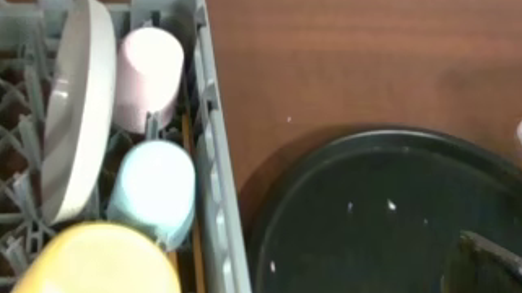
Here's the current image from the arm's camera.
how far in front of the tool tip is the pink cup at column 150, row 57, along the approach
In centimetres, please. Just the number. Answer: 36.1
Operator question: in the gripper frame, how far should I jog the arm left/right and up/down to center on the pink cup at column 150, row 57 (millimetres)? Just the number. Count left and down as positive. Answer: 35, 120
